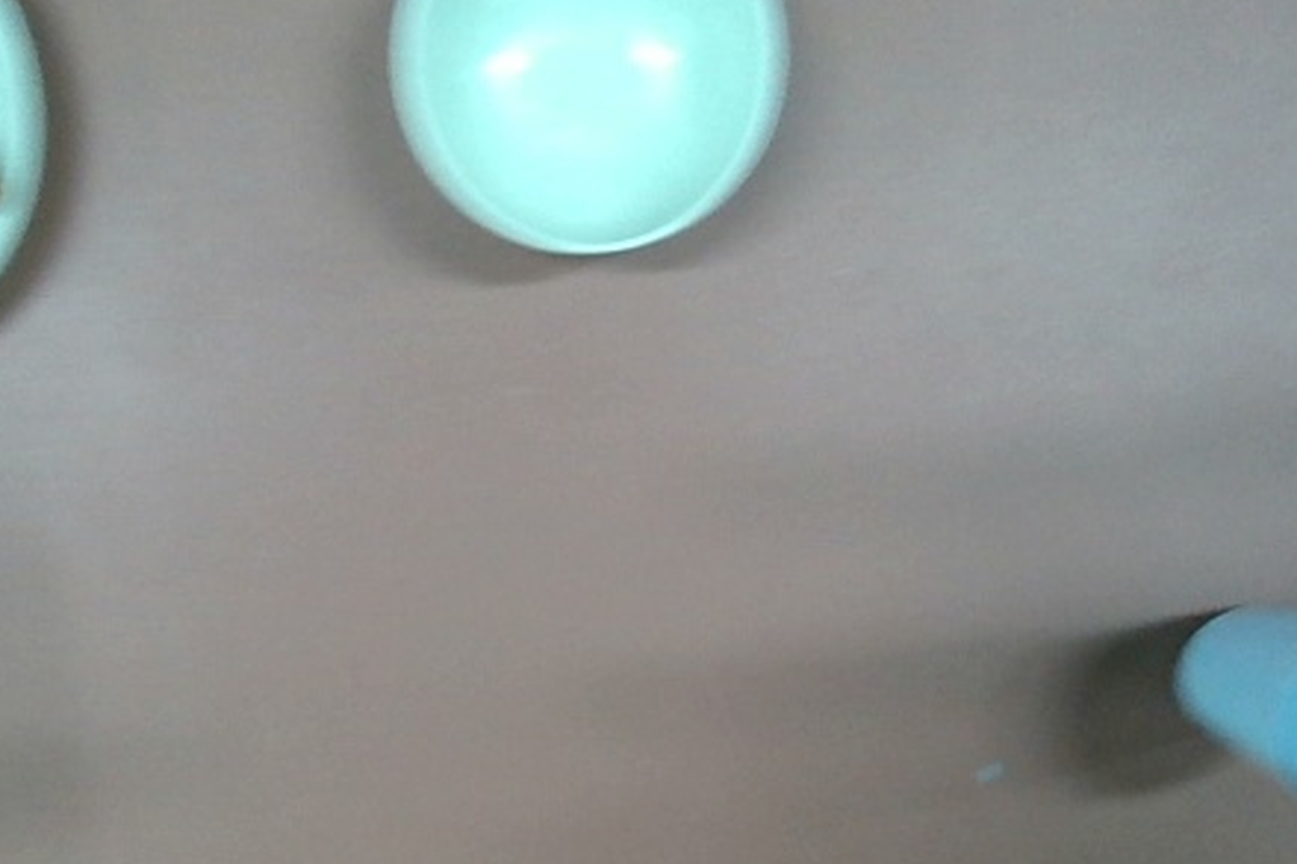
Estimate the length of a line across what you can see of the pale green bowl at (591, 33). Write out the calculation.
Physical size: about 14.3 cm
Edges: (390, 69), (785, 69)
Size in the image = 785 - 390 = 395 px
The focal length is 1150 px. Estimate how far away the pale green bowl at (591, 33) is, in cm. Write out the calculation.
Distance from the camera = focal length * physical size / size in the image = 1150 * 14.3 / 395 = 41.6 cm
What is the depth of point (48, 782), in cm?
50.8
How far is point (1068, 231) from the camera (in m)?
0.478
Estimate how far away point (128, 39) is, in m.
0.453
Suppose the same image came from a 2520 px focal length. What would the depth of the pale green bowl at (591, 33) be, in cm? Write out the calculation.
Distance from the camera = focal length * physical size / size in the image = 2520 * 14.3 / 395 = 91.2 cm
